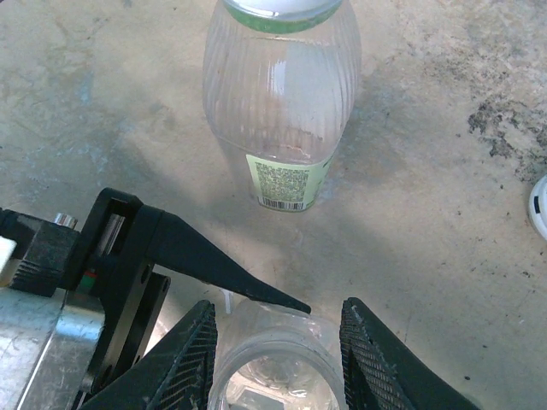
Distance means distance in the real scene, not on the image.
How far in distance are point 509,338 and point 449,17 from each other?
10.65 inches

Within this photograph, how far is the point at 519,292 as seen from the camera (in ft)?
0.776

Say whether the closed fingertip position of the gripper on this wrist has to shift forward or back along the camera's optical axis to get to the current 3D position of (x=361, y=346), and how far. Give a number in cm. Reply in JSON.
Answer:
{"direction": "back", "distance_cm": 2.2}

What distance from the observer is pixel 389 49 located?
0.292 m

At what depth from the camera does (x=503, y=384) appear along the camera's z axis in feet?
0.726

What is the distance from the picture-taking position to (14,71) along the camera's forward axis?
0.969 ft

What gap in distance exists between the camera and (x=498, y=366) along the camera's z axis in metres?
0.224

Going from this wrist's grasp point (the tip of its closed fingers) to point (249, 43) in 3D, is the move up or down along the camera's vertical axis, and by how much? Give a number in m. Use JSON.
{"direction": "up", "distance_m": 0.077}

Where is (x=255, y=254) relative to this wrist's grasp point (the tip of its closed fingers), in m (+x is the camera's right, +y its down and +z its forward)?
(-0.015, 0.006, 0.152)

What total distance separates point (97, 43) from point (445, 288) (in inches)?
13.98

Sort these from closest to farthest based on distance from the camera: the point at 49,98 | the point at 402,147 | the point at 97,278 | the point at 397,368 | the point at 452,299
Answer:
the point at 397,368 < the point at 97,278 < the point at 452,299 < the point at 402,147 < the point at 49,98

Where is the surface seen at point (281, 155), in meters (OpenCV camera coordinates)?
(0.003, -0.019, 0.137)

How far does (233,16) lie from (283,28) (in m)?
0.014

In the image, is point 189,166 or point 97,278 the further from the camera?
point 189,166

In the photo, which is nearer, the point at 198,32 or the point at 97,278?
the point at 97,278

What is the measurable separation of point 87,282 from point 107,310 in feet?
0.046

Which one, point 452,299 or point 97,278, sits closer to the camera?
point 97,278

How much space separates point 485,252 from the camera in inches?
9.62

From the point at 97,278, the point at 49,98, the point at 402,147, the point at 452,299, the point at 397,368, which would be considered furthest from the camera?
the point at 49,98

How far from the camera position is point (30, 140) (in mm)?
277

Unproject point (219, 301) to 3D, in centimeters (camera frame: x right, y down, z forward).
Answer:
(-3.9, 7.0, 24.0)

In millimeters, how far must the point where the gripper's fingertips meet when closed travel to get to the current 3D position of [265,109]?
67

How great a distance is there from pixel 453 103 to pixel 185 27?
0.799ft

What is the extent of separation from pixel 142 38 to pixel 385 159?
240 mm

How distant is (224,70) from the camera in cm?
11.1

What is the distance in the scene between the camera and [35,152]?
0.899ft

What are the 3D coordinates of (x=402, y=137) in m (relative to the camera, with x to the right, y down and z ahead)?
(0.105, -0.053, 0.270)
